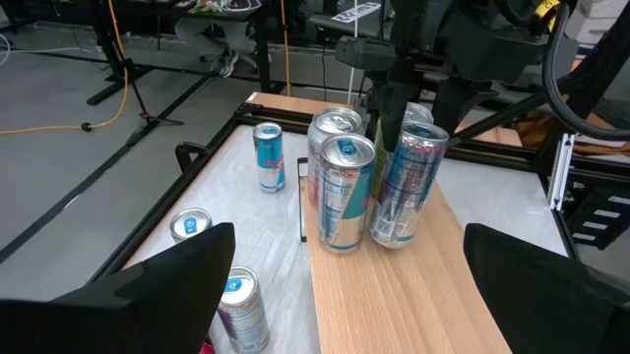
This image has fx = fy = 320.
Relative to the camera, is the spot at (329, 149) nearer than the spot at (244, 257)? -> yes
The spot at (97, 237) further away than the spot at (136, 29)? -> no
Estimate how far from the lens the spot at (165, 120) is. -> ~92.5 inches
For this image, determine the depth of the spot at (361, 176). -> ~11.7 inches
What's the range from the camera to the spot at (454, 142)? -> ~27.8 inches
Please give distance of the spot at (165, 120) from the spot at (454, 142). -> ~86.8 inches
